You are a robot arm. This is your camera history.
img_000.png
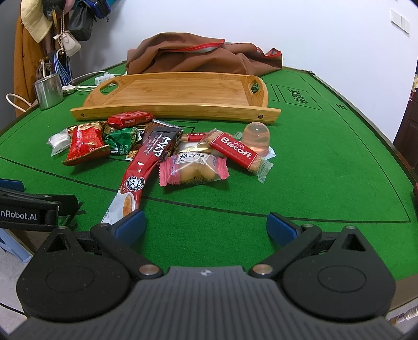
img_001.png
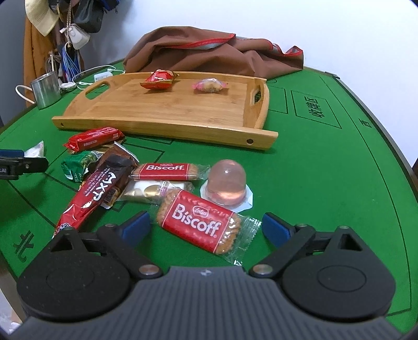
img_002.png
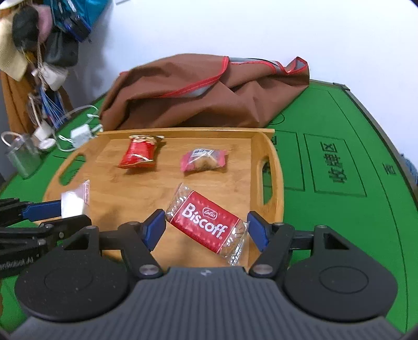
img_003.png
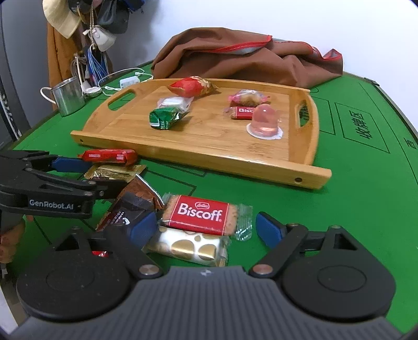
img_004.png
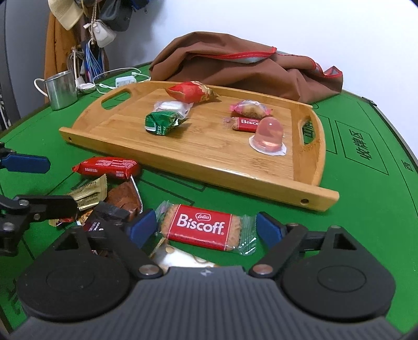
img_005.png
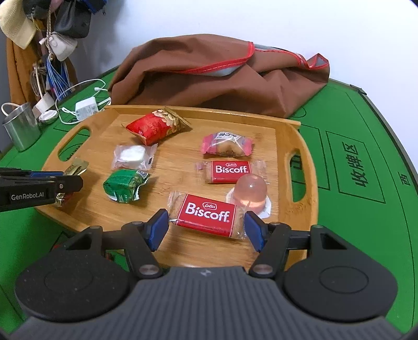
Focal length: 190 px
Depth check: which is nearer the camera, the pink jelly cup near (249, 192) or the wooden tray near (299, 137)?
pink jelly cup
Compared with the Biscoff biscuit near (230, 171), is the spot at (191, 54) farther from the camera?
Yes.
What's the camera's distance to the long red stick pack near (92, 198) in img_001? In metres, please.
0.150
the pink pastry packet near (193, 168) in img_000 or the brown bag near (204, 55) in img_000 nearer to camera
pink pastry packet
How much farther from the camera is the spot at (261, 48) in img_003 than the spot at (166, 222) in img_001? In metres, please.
0.200
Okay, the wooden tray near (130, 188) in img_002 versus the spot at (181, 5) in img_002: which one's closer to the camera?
wooden tray near (130, 188) in img_002
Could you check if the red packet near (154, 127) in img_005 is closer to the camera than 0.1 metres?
No.
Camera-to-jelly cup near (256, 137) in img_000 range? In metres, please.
0.220
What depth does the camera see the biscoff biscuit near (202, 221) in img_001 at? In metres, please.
0.141
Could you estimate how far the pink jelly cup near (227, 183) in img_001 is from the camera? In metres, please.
0.161
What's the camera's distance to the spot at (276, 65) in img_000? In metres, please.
0.723
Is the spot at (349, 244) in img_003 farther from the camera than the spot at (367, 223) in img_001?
No.
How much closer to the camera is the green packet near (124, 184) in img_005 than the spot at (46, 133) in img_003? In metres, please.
0.177
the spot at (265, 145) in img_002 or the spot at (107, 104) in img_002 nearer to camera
spot at (265, 145) in img_002
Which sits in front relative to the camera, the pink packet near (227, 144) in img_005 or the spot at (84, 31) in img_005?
pink packet near (227, 144) in img_005
